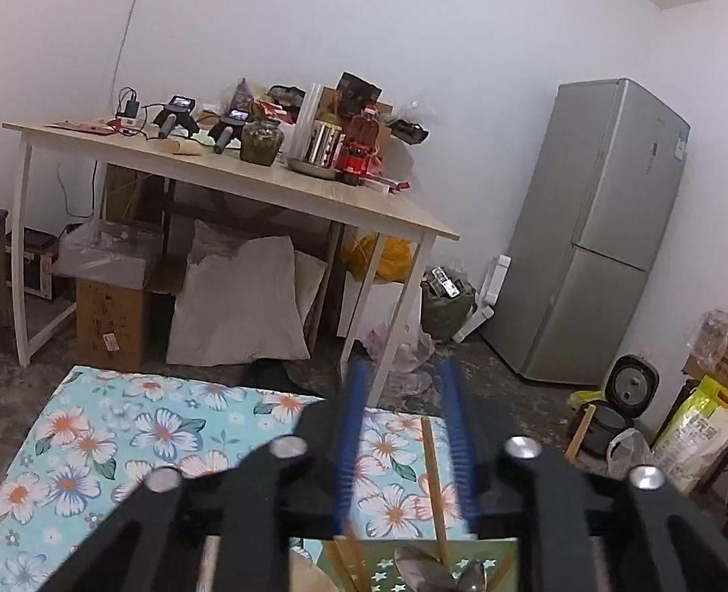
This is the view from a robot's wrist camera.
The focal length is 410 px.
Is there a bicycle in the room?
No, there isn't.
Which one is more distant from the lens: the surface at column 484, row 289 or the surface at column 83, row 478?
The surface at column 484, row 289
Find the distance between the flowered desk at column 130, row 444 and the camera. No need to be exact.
~35 centimetres
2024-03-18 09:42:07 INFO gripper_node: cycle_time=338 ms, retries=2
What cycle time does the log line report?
The log line reports a cycle time of 338 ms.
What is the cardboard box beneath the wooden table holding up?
A clear plastic container.
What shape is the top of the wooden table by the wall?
Rectangular.
